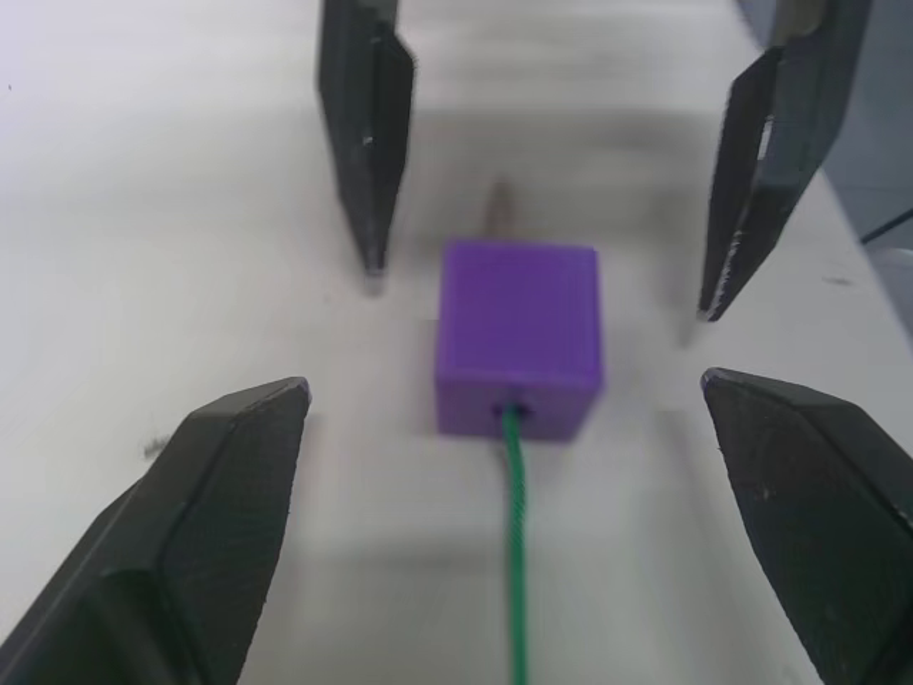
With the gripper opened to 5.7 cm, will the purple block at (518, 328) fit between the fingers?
Yep
